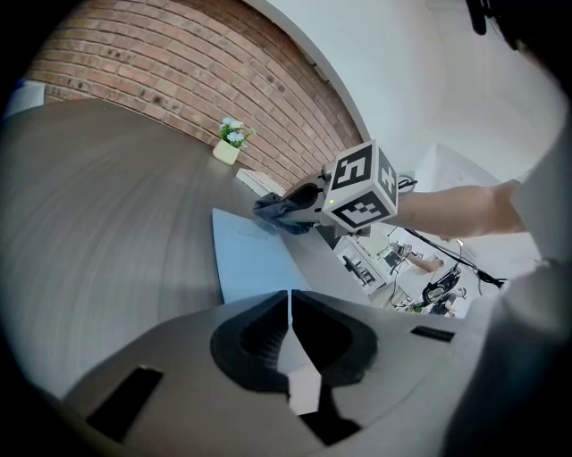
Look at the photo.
| cloth position in the image | (278, 212) |
